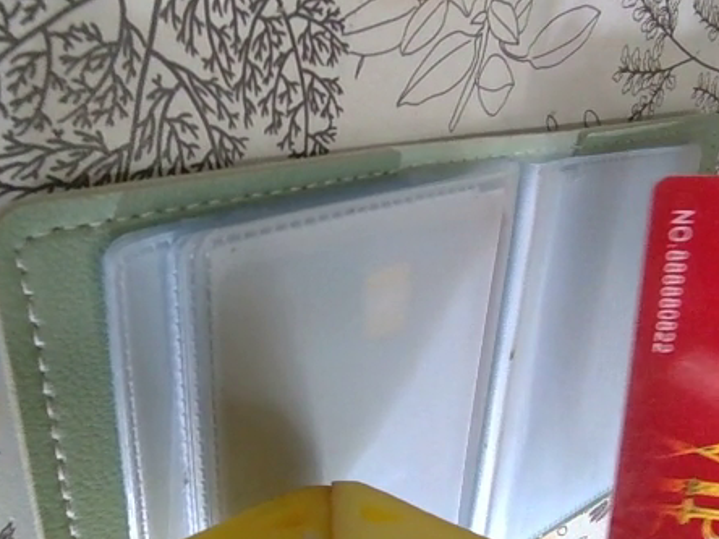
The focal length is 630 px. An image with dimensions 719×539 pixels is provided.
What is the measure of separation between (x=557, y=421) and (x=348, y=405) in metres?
0.068

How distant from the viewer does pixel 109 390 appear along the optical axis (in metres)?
0.076

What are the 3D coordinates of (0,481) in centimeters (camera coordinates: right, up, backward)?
(-4.5, -2.6, -7.4)

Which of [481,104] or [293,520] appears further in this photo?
[481,104]

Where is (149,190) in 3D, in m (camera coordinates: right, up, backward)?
(-0.025, 0.009, -0.074)

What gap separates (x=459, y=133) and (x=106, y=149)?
0.192ft

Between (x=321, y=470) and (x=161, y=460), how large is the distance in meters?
0.027

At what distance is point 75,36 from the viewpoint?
6.5 cm

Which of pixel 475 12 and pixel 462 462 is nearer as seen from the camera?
pixel 475 12

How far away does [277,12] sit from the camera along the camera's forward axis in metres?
0.079

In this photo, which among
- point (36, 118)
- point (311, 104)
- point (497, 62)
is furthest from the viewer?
point (497, 62)

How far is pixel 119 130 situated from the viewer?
2.81 inches

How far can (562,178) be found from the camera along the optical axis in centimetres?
12.0

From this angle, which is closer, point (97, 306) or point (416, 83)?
point (97, 306)

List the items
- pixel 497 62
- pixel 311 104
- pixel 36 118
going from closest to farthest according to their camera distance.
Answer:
pixel 36 118
pixel 311 104
pixel 497 62

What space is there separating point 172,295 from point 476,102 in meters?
0.061

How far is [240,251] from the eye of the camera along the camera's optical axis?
0.079 m

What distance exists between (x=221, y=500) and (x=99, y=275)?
0.125 ft

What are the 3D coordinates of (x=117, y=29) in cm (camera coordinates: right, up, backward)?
(-2.7, 2.6, -6.8)

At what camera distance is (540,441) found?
0.472ft

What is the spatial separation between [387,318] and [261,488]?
32mm

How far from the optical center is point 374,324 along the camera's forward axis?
9.8 centimetres

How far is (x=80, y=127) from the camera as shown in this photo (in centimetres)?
6.8
